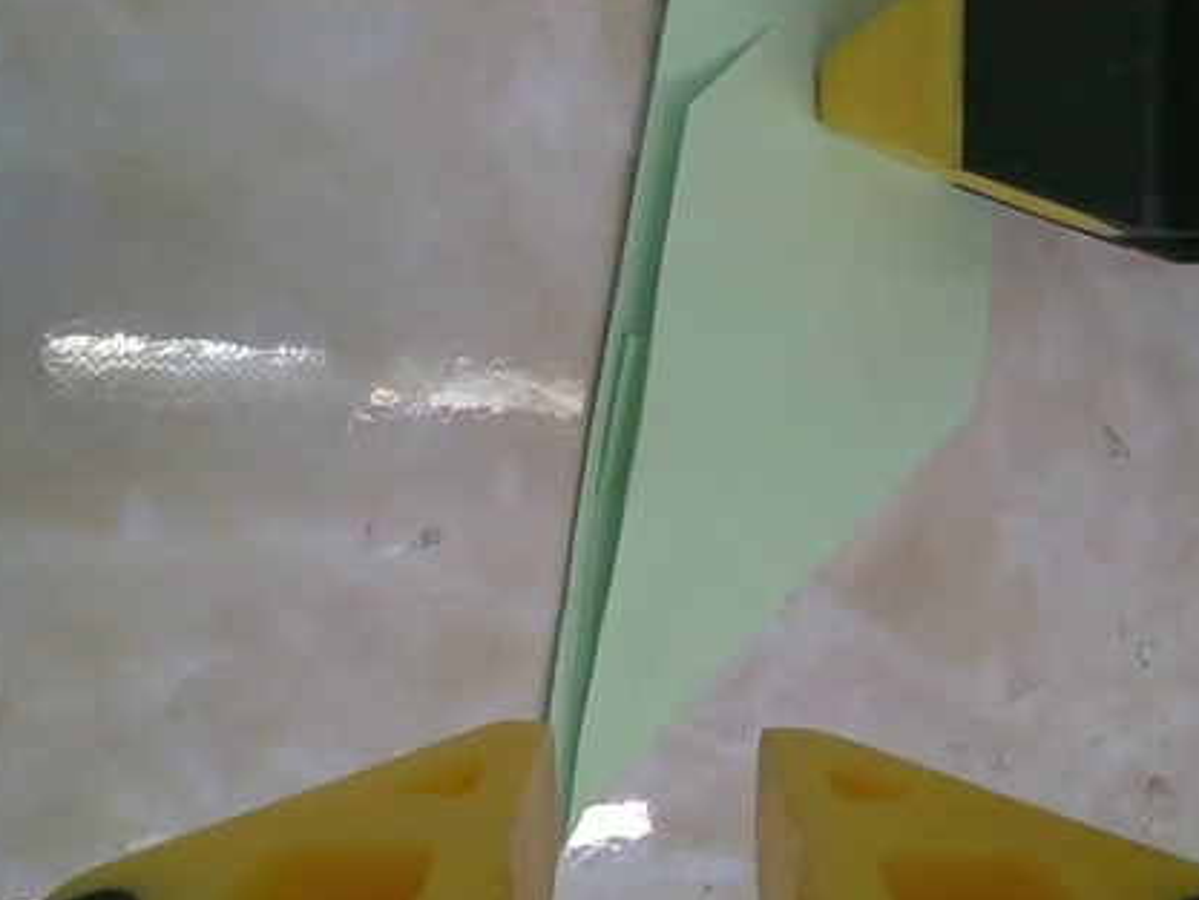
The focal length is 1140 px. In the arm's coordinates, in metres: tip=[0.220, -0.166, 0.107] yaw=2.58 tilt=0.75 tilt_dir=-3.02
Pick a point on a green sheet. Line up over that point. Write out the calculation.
Green sheet: at (795, 343)
Spot straight below the gripper: (291, 584)
Gap right in the picture ≈ 0.098 m
Gap up in the picture ≈ 0.038 m
Picture right, in the arm's axes = (cos(yaw), sin(yaw)) = (cos(2.58), sin(2.58)) = (-0.846, 0.533)
Picture up, in the arm's axes = (-sin(yaw), cos(yaw)) = (-0.533, -0.846)
Move = gap right × picture right + gap up × picture up = 0.098 × (-0.846, 0.533) + 0.038 × (-0.533, -0.846) = (-0.103, 0.020) m
New position = tip + move = (0.220, -0.166) + (-0.103, 0.020) = (0.117, -0.146) m
Distance to move = √((-0.103)² + 0.020²) = 0.105 m
Lined up to begin with (within 0.02 m)? 0.105 ≥ 0.02, so no
